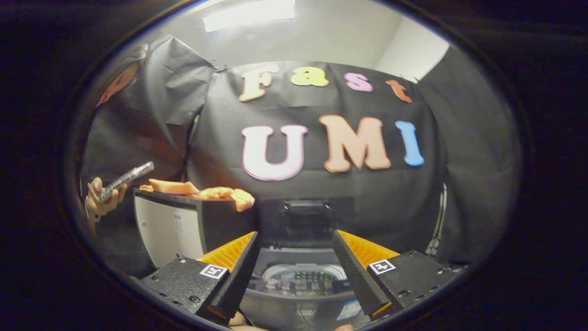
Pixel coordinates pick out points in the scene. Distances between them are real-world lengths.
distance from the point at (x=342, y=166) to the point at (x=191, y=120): 82 cm
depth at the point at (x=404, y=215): 54 cm
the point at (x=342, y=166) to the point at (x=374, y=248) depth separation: 48 cm
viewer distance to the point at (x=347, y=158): 58 cm
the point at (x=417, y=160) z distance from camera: 59 cm
